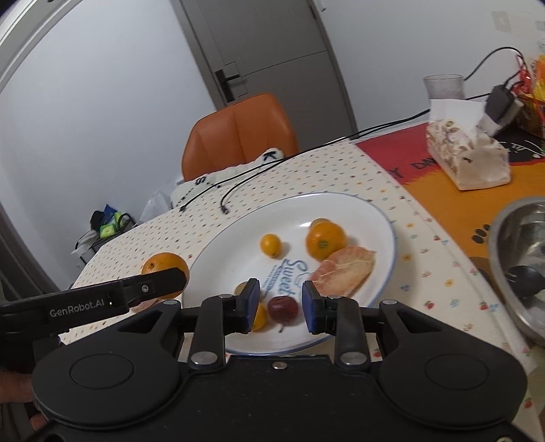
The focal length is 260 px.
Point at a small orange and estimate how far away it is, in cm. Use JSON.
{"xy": [326, 238], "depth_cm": 22.9}
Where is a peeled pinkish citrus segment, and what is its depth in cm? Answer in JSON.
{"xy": [341, 273], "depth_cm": 20.4}
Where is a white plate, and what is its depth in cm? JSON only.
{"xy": [233, 258], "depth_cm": 29.3}
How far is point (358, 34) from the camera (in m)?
1.006
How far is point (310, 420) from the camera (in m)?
0.038
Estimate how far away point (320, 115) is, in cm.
165.7
